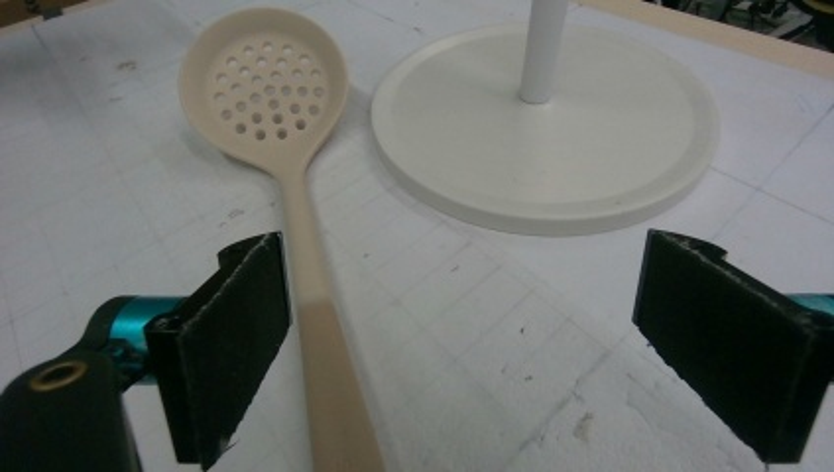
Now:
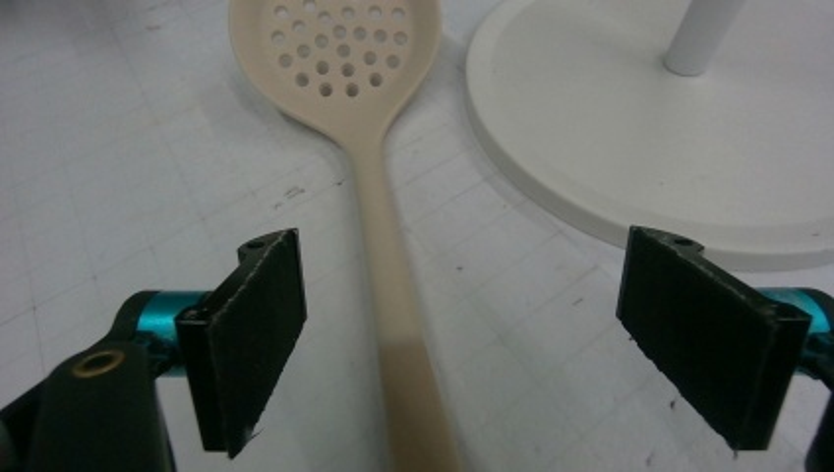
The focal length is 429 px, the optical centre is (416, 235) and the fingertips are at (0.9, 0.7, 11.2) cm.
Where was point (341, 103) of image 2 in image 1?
[272, 144]
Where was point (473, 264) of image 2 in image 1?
[376, 251]
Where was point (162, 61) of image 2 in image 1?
[123, 125]
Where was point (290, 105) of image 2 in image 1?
[230, 147]
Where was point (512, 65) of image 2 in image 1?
[406, 106]
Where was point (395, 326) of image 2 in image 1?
[314, 299]
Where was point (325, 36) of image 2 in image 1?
[258, 94]
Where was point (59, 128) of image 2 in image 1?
[32, 183]
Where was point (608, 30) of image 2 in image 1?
[479, 75]
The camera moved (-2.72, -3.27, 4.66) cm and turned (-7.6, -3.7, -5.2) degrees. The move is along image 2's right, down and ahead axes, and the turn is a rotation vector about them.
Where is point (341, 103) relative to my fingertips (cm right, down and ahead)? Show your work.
Same point in image 1: (272, 144)
Lens distortion: small
Corrected for the turn = (272, 144) rotated by (7.6, 3.7, 5.2) degrees = (309, 73)
Disparity in x = 309 − 341 = -32 px
Pixels from centre = 309 − 416 = -107 px
Depth = (focal length × move right − pixels from centre × move ahead) ÷ disparity = (429 × (-2.72) − (-107) × 4.66) ÷ (-32) = (-1166.88 − (-498.62)) ÷ (-32) = -668.26 ÷ (-32) = 20.9 cm
Right of the camera = (x − centre x) × depth ÷ focal length = (341 − 416) × 20.9 ÷ 429 = -3.7 cm
Down from the camera = (y − centre y) × depth ÷ focal length = (103 − 235) × 20.9 ÷ 429 = -6.4 cm
Offset = (right, down, depth) − fingertips = (-3.7, -6.4, 20.9) − (0.9, 0.7, 11.2) = (-4.6, -7.1, 9.7) cm
Between the fingers? no
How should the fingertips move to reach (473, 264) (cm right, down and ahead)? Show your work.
Same point in image 1: (376, 251)
Lens distortion: small
Corrected for the turn = (376, 251) rotated by (7.6, 3.7, 5.2) degrees = (405, 192)
Disparity in y = 192 − 264 = -72 px
Pixels from centre = 192 − 235 = -43 px
Depth = (focal length × move down − pixels from centre × move ahead) ÷ disparity = (429 × (-3.27) − (-43) × 4.66) ÷ (-72) = (-1402.83 − (-200.38)) ÷ (-72) = -1202.45 ÷ (-72) = 16.7 cm
Right of the camera = (x − centre x) × depth ÷ focal length = (473 − 416) × 16.7 ÷ 429 = 2.2 cm
Down from the camera = (y − centre y) × depth ÷ focal length = (264 − 235) × 16.7 ÷ 429 = 1.1 cm
Offset = (right, down, depth) − fingertips = (2.2, 1.1, 16.7) − (0.9, 0.7, 11.2) = (1.3, 0.4, 5.5) cm
Between the fingers? no
